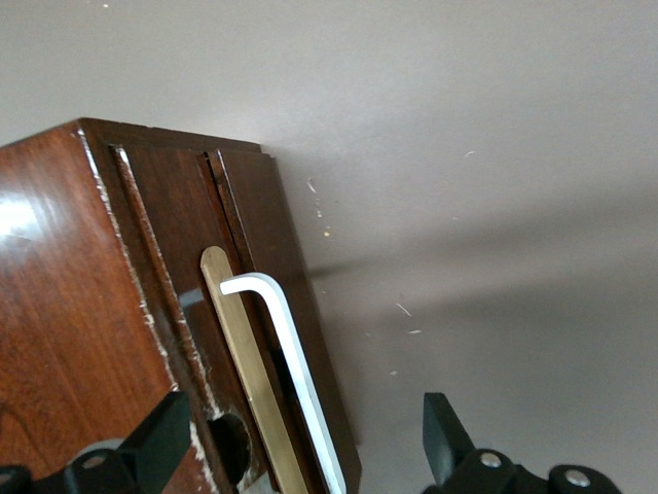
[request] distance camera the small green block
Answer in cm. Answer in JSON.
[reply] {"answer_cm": null}
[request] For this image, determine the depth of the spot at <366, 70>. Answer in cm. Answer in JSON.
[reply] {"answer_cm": 33.3}
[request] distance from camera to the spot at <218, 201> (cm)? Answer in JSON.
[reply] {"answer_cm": 24.8}
